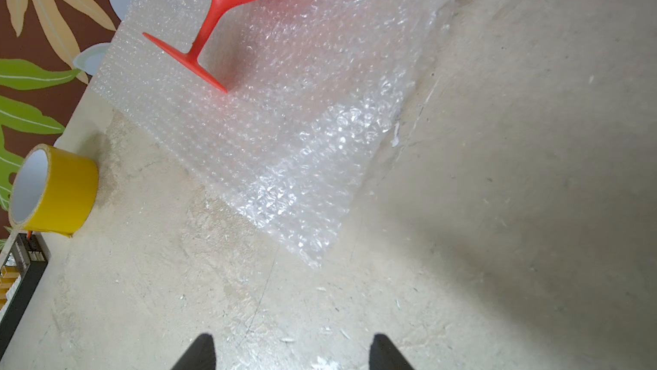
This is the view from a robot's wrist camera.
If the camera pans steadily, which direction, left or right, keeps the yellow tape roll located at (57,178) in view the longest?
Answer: Left
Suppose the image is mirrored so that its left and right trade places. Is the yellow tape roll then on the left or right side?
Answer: Right
